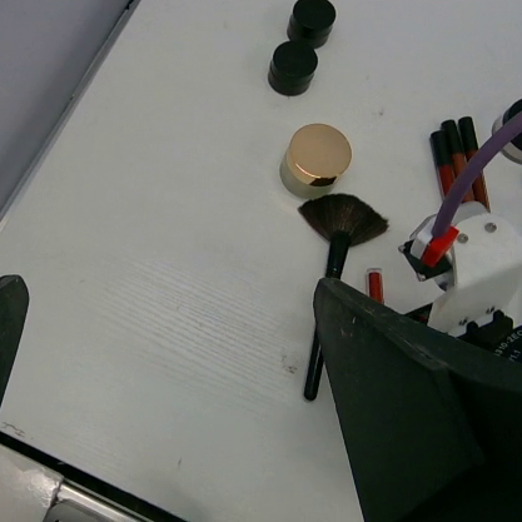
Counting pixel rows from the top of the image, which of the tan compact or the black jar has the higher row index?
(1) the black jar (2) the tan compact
2
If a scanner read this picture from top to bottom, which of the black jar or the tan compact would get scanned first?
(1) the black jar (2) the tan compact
1
